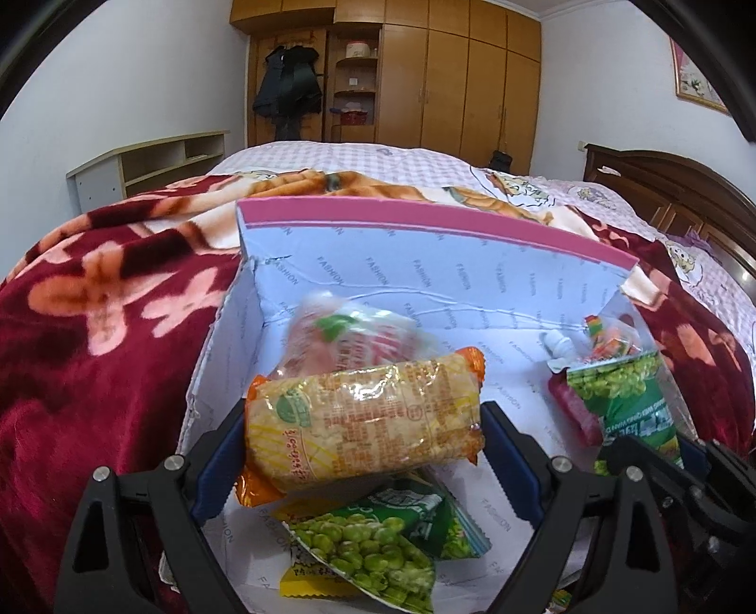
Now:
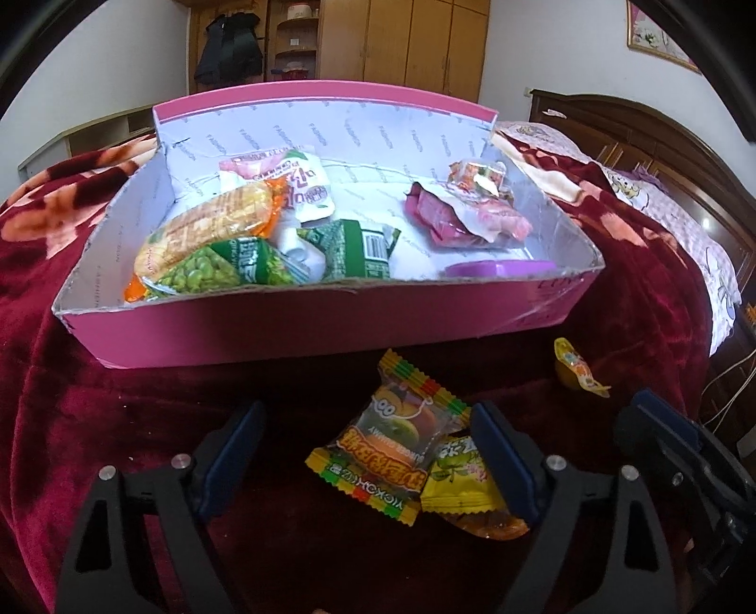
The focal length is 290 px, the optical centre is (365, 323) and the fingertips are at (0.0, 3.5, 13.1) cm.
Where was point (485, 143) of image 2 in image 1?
[616, 290]
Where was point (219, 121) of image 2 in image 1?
[336, 241]
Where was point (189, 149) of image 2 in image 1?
[289, 269]
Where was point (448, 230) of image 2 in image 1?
[596, 435]
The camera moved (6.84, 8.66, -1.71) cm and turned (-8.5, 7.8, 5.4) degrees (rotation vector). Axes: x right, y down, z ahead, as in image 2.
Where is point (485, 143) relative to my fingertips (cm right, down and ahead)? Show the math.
Same point in image 1: (616, 290)
Lens distortion: too large to triangulate
Depth by eye ~ 20.3 cm
Right of the camera ~ 10.5 cm
Down from the camera ~ -15.8 cm
From the fingertips = (right, down, depth) - fingertips = (10.5, -15.8, 20.3) - (0.0, 3.5, 13.1) = (10.5, -19.3, 7.2) cm
Between the fingers? no
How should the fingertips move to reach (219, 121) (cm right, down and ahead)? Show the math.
Same point in image 1: (336, 241)
Lens distortion: too large to triangulate
Depth by eye ~ 15.4 cm
Right of the camera ~ -10.7 cm
Down from the camera ~ -14.8 cm
From the fingertips = (right, down, depth) - fingertips = (-10.7, -14.8, 15.4) - (0.0, 3.5, 13.1) = (-10.7, -18.3, 2.3) cm
Between the fingers? no
